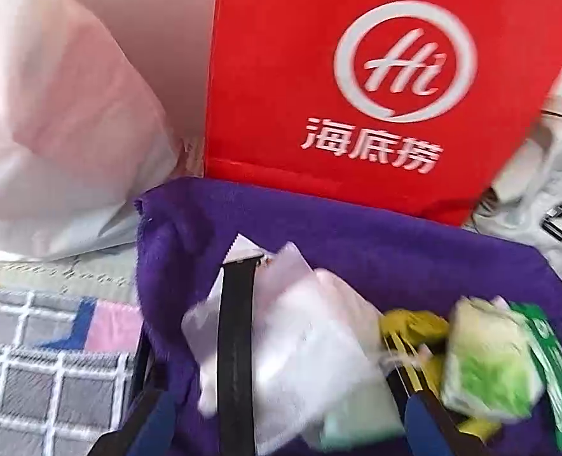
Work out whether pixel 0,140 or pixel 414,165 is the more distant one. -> pixel 414,165
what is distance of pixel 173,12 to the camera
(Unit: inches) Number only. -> 11.0
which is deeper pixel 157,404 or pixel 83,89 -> pixel 83,89
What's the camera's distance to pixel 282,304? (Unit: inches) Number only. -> 8.4
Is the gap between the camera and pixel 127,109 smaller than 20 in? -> Yes.
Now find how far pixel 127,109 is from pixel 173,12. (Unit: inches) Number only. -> 4.9
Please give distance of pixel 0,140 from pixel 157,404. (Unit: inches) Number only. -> 5.4
